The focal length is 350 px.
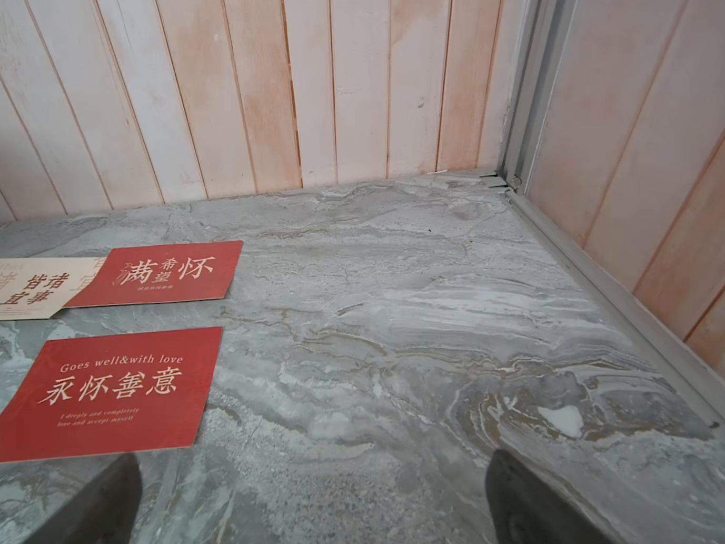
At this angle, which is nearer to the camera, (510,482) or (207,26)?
(510,482)

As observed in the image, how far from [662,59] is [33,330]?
1.782 feet

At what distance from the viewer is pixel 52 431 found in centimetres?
19.8

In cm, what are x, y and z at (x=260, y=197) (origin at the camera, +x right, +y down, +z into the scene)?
(-13.0, -8.8, 43.2)

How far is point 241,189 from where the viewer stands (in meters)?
0.47

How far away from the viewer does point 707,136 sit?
10.94 inches

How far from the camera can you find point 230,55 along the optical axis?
39.3 centimetres

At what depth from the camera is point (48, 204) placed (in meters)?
0.46

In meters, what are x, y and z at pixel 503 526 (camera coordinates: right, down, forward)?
(0.035, 0.061, 0.097)

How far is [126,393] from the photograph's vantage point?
0.721 feet

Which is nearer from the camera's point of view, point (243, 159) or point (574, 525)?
point (574, 525)

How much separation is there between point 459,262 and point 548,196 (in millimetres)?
190

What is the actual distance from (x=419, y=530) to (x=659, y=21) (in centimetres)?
37.5

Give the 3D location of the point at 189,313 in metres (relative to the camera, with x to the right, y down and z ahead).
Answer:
(-0.145, 0.032, 0.279)

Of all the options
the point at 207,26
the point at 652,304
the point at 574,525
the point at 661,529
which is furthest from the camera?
the point at 207,26

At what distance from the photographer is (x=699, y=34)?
0.28m

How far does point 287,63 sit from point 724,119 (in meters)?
0.38

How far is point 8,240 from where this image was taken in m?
0.38

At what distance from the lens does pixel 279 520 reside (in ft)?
0.55

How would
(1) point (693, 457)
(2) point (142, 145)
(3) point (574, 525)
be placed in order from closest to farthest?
1. (3) point (574, 525)
2. (1) point (693, 457)
3. (2) point (142, 145)

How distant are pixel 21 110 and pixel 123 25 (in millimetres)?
179

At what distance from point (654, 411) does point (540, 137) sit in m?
0.32

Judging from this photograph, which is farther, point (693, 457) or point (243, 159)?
point (243, 159)
